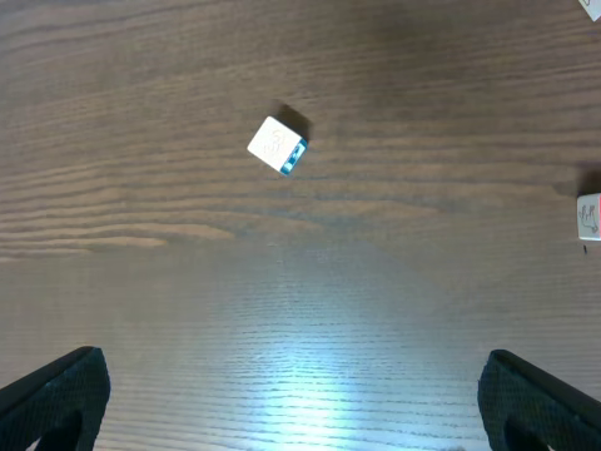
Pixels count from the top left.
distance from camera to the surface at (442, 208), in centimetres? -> 30.5 centimetres from the camera.
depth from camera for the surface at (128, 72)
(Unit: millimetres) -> Depth: 353 millimetres.
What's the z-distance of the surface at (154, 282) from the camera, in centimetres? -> It's 34.8 centimetres away.
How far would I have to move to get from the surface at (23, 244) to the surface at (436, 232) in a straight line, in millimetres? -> Somewhere around 369 millimetres.
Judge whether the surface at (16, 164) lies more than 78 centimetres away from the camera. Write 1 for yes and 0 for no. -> 0
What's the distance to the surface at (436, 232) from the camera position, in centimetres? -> 30.6 centimetres, roughly.
